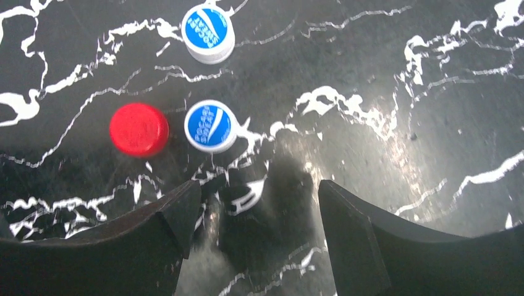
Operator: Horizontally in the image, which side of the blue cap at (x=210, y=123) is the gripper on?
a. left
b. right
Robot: b. right
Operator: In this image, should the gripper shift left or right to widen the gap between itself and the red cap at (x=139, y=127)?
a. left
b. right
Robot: b. right
